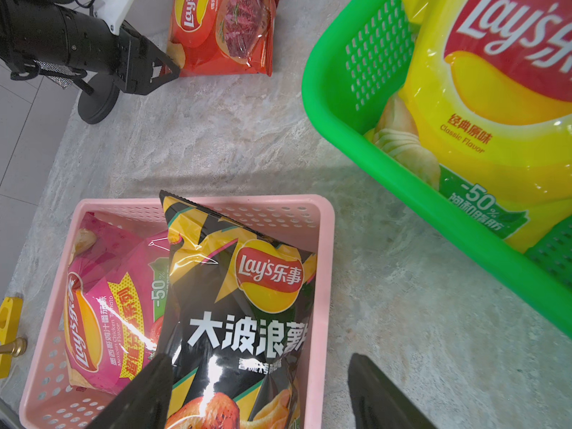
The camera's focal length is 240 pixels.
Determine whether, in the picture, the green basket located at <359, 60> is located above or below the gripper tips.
above
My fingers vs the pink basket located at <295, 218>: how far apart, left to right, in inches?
1.3 in right
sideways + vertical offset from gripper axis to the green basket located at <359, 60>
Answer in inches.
3.6 in right, 4.6 in up
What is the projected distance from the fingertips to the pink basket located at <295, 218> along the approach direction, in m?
0.151 m
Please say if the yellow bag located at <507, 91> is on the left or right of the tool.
right
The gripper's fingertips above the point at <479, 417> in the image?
yes
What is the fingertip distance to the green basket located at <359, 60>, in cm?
25.3 cm
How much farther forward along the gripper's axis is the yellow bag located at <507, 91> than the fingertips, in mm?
87 mm
